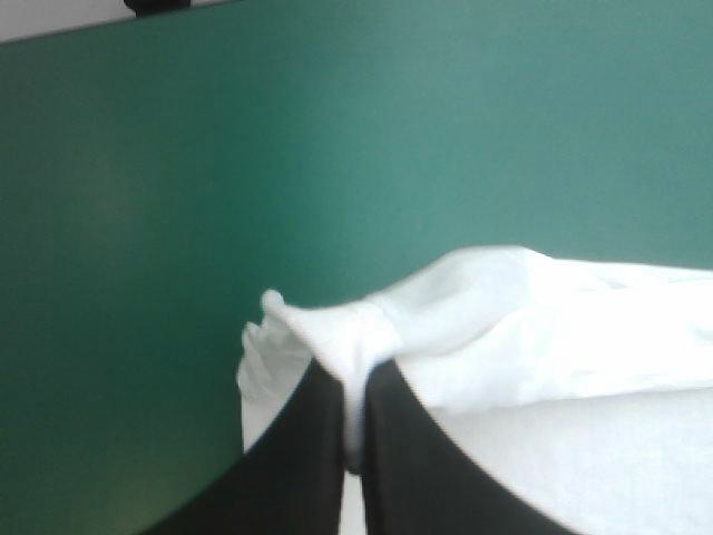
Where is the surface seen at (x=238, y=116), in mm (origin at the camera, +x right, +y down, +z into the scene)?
(-65, -71, 318)

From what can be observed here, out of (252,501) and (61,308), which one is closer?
(252,501)

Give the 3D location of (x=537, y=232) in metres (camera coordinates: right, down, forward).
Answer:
(0.097, -0.004, 0.288)

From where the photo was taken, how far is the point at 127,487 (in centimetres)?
27.5

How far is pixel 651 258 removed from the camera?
0.280 metres

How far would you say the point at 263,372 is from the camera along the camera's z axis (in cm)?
28.1

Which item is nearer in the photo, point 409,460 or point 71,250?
point 409,460

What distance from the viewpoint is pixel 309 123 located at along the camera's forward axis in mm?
314

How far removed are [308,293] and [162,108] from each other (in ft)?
0.461

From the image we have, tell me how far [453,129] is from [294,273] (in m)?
0.118

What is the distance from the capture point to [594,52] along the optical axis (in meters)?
0.307

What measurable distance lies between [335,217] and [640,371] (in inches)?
6.56

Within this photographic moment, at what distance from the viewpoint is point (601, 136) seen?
297 millimetres

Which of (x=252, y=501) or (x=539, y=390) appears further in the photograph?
(x=539, y=390)

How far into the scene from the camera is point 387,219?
298 mm

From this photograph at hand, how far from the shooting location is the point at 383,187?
11.89 inches

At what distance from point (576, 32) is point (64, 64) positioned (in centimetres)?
29.9

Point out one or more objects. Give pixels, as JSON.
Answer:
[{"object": "T-shirt", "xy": [501, 323]}]
